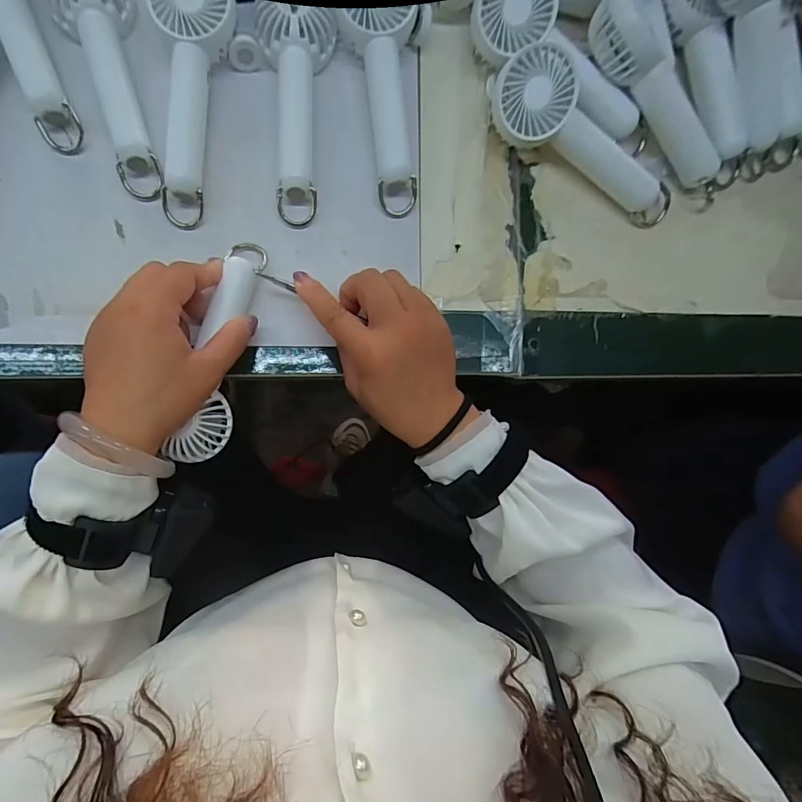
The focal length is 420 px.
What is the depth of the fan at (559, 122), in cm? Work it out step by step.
Opposite edges: (526, 46), (652, 224)
True size ≈ 16.4 cm
Size in pixels = √((652 - 526)² + (224 - 46)²) = 218 px
Distance = focal length · true size / size in pixels = 420 · 16.4 / 218 = 31.6 cm
